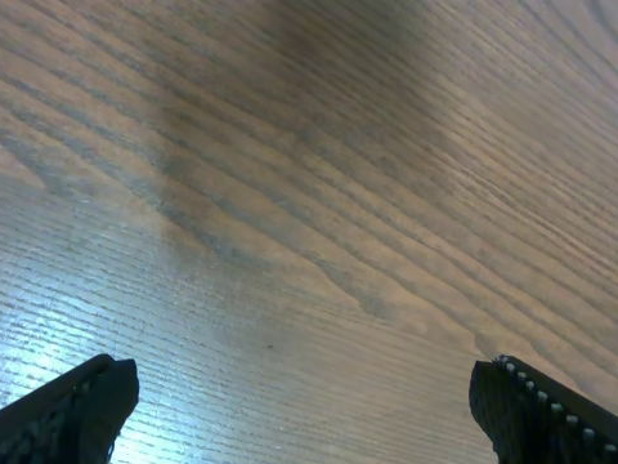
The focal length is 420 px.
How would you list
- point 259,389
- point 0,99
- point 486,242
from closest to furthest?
point 0,99 → point 259,389 → point 486,242

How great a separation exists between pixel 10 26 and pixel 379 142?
0.566 feet

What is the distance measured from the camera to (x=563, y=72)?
0.257 m

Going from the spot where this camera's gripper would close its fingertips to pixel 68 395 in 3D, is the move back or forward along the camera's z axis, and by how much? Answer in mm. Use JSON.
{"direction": "back", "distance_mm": 20}

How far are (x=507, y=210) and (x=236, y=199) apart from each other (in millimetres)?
163

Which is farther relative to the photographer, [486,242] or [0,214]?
[486,242]

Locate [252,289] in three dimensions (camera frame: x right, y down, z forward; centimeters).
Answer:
(-2.8, 2.9, 20.9)

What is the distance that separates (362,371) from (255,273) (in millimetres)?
83

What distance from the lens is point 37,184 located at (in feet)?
0.579

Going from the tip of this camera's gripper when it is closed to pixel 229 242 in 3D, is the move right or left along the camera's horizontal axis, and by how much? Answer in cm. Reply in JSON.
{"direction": "left", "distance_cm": 3.7}

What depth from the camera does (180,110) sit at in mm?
192

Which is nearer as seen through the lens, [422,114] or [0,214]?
[0,214]

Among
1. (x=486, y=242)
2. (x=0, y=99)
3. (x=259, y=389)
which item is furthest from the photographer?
(x=486, y=242)

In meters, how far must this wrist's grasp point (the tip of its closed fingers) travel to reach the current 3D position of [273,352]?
0.124

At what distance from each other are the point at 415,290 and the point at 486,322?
55mm

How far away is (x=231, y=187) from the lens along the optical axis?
0.201 m

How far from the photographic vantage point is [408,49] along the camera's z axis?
8.83 inches

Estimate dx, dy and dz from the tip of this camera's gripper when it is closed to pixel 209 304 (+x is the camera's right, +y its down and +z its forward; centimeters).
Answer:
(-4.7, 0.1, 10.7)

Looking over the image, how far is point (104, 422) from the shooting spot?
8.8 cm

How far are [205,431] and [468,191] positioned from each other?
0.192 meters

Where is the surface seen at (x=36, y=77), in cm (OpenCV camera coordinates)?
(-11.4, -6.5, 17.3)

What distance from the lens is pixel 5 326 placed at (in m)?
0.177

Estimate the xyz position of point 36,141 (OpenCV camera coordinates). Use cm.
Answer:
(-11.5, -3.8, 17.5)

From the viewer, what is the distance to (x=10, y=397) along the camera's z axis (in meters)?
0.180

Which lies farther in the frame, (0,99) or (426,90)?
(426,90)

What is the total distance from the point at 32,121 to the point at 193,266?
91 millimetres

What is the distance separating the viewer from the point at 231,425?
21.1 centimetres
